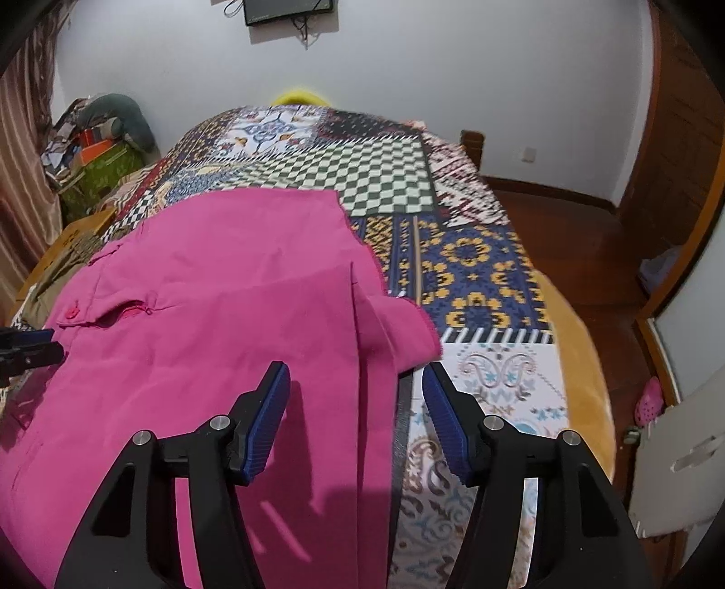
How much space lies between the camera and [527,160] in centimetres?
125.4

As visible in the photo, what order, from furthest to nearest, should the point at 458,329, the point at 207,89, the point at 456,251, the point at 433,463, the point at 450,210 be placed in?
the point at 207,89, the point at 450,210, the point at 456,251, the point at 458,329, the point at 433,463

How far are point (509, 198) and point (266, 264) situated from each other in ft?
5.33

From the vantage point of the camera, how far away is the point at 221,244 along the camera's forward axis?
22.1 centimetres

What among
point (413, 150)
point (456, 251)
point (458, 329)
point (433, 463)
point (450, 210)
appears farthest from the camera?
point (413, 150)

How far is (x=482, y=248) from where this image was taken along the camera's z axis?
0.706ft

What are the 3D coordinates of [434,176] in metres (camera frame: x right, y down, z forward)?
(0.102, -0.159, 0.320)

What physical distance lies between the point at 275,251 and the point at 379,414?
0.15 m

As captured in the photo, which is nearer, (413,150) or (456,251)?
(456,251)

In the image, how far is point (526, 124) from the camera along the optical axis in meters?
1.08

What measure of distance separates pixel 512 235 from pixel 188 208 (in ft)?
1.11

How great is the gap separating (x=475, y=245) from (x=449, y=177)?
0.14 m

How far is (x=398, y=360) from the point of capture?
149 millimetres

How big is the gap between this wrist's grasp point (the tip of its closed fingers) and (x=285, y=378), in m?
0.04

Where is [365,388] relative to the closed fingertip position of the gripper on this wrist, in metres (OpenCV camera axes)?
(0.005, 0.007, 0.007)

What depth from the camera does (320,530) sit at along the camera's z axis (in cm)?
9.4

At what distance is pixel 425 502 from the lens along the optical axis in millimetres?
110

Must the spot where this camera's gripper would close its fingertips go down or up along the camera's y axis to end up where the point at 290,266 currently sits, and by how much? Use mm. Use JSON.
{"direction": "up", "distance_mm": 63}

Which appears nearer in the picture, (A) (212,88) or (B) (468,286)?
(B) (468,286)

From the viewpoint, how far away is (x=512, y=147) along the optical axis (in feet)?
3.96

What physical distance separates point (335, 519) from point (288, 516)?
0.85 inches

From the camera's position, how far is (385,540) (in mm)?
97

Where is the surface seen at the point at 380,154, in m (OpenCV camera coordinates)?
(0.038, -0.211, 0.363)

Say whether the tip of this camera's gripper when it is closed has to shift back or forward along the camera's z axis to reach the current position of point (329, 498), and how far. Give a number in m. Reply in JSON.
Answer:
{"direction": "back", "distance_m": 0.025}

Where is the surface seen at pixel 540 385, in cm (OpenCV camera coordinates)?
(11.4, 5.2, 13.8)

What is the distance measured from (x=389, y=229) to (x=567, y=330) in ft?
0.62

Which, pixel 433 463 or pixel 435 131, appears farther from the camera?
pixel 435 131
